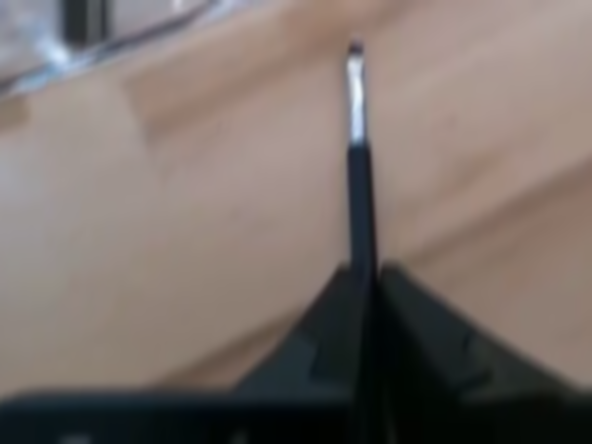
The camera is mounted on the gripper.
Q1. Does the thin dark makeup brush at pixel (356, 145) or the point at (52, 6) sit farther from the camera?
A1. the point at (52, 6)

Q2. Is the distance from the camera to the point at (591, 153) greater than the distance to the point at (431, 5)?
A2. nope

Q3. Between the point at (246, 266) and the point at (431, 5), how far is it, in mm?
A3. 84 millimeters

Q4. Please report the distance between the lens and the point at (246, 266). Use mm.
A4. 109 millimeters

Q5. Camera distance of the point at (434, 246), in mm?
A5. 104 millimeters

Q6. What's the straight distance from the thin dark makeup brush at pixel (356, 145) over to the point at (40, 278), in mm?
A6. 78 millimeters

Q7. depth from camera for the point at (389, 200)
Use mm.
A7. 110 millimeters

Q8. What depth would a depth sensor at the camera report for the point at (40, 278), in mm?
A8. 114 millimeters

